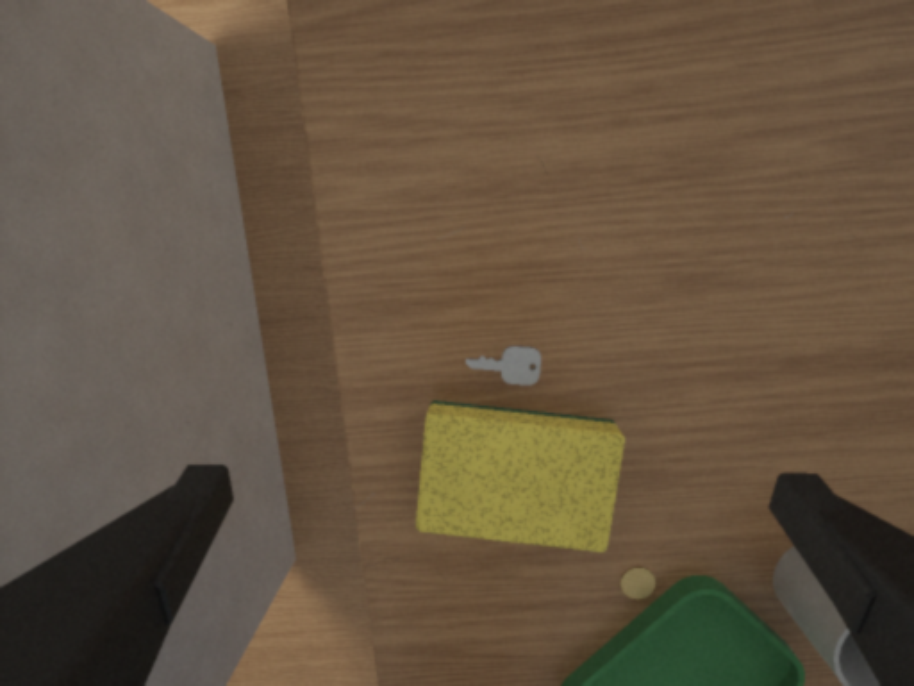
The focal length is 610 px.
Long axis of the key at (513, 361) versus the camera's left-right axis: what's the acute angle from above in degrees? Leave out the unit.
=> 4
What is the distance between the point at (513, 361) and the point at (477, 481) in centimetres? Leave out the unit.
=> 6.9
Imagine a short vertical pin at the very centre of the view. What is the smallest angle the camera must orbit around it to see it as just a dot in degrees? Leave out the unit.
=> 12
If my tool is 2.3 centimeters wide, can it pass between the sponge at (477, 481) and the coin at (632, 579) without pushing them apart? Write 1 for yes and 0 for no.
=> 1
